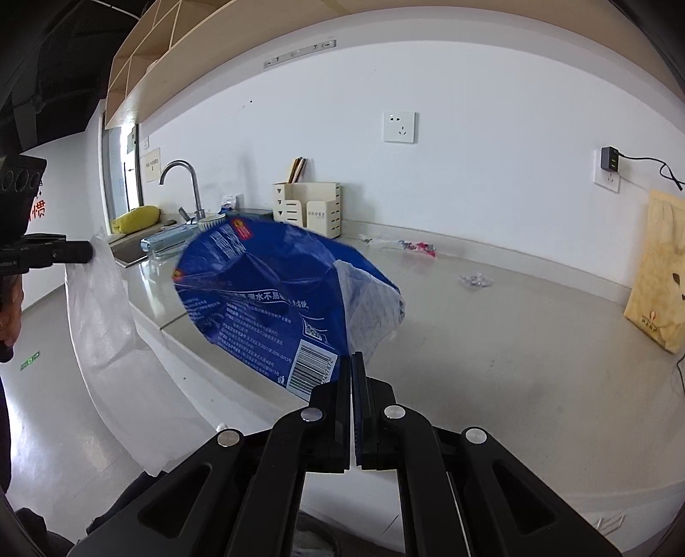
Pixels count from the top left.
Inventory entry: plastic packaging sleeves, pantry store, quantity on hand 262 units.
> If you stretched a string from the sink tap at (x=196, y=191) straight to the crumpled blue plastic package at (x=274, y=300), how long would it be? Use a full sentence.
Measured point to point, the sink tap at (x=196, y=191) and the crumpled blue plastic package at (x=274, y=300) are 0.978 m apart.
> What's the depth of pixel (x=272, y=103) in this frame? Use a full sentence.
Pixel (x=272, y=103) lies at roughly 0.708 m from the camera.
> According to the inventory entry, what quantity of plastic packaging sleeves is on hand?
The quantity on hand is 262 units.
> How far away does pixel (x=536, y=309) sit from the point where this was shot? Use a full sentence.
Pixel (x=536, y=309) appears at a camera distance of 0.422 m.
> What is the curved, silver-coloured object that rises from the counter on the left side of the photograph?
A tap
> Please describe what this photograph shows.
A dark two-fingered gripper is positioned before a blue plastic package above a pale countertop, with a sink, a desk organiser and a beige bag in the surroundings.
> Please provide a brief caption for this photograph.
Gripper with blue packaging at a countertop
